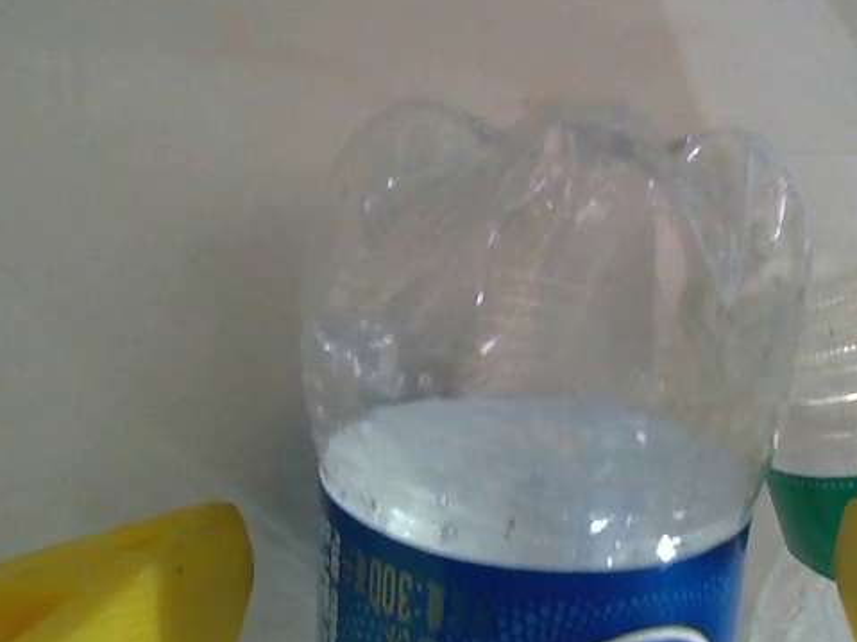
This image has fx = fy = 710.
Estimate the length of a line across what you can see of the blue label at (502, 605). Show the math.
Actual size ≈ 4.9 cm
Edge pixels: (318, 598), (735, 615)
Size in the image = √((735 − 318)² + (615 − 598)²) = 417 px
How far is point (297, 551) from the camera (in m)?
0.118
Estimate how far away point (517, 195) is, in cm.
12.4
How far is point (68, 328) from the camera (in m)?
0.107
